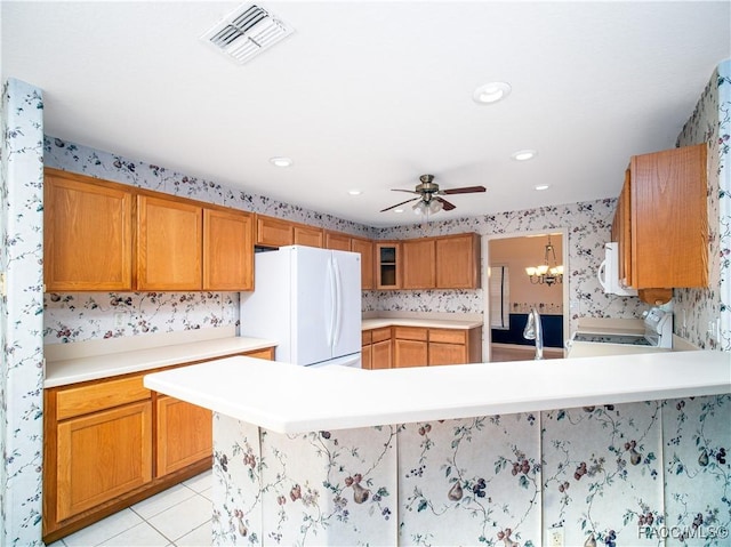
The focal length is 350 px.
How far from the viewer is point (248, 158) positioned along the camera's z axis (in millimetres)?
2605

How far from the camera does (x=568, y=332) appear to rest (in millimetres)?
4074

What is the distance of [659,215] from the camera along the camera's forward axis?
5.72 feet

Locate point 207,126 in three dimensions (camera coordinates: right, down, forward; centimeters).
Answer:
(-94, -88, 208)

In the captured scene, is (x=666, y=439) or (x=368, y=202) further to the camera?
(x=368, y=202)

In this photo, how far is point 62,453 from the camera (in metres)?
1.86

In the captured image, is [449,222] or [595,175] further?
[449,222]

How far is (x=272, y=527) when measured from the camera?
3.77 feet

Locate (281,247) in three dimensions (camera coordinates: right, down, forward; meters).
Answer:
(-0.80, -0.25, 3.33)

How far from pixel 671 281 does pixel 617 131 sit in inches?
40.3

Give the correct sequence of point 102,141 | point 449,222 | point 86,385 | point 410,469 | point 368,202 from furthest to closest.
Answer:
point 449,222, point 368,202, point 102,141, point 86,385, point 410,469

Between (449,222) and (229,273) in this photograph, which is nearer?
(229,273)

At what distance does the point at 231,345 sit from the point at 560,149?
2873 mm

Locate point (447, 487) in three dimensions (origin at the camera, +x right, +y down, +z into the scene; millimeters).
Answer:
(270, 707, 1156)

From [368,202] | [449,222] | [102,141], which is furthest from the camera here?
[449,222]

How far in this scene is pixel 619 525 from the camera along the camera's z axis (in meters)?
1.28

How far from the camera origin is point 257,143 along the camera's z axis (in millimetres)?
2330

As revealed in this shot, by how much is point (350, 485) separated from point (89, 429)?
1.77 m

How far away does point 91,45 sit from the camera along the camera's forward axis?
1.39 metres

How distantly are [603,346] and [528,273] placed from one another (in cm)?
516

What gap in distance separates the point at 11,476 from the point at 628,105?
3563 mm

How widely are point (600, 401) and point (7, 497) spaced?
2.51m

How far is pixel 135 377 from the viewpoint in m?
2.16
